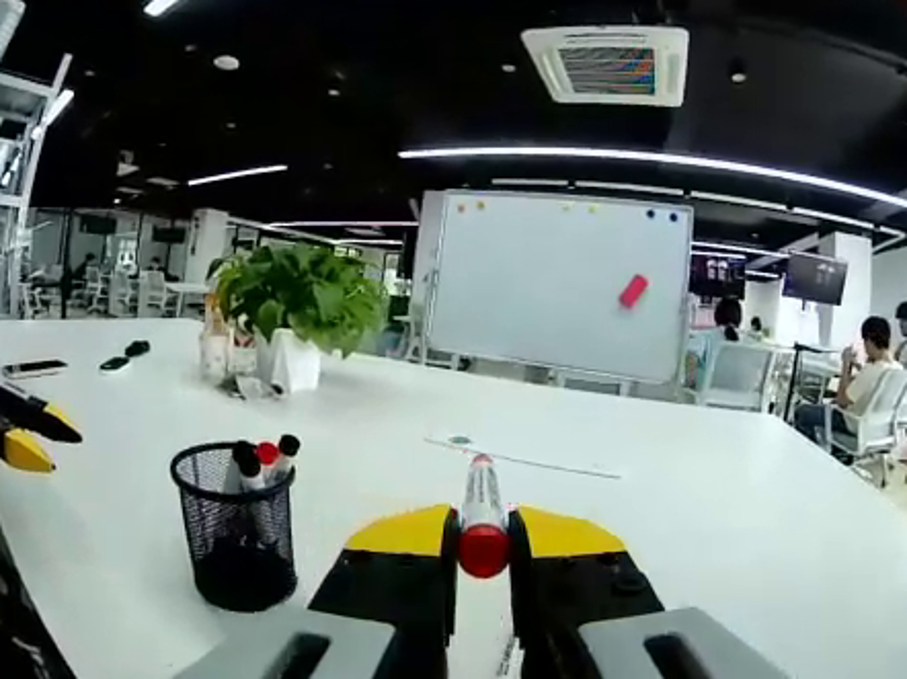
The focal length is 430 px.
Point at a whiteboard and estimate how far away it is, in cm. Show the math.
Position in the image: (532, 273)
Endpoints: (550, 365), (574, 197)
Apparent size = √((574 - 550)² + (365 - 197)²) = 170 px
Real size ≈ 58.4 cm
Depth = focal length × real size / apparent size = 430 × 58.4 / 170 = 147.7 cm
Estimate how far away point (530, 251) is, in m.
1.47
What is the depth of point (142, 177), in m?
4.60
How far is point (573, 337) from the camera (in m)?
1.42
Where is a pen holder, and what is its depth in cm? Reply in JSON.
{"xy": [237, 530], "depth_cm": 21.4}
